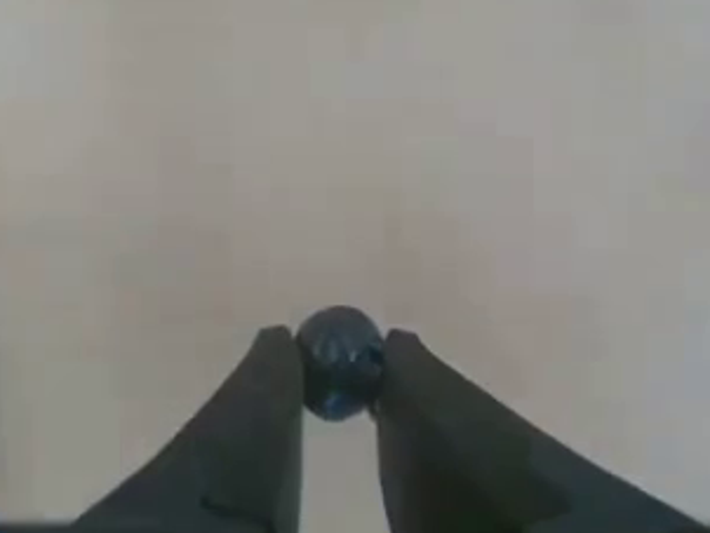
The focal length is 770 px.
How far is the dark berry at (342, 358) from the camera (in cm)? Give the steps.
True size ≈ 1.5 cm
Endpoints: (335, 309), (350, 413)
Size in pixels = √((350 − 335)² + (413 − 309)²) = 105 px
Distance from the camera = focal length × true size ÷ size in pixels = 770 × 1.5 ÷ 105 = 11.0 cm
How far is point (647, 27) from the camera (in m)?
0.187
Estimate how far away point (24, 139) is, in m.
0.205
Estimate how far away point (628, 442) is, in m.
0.182
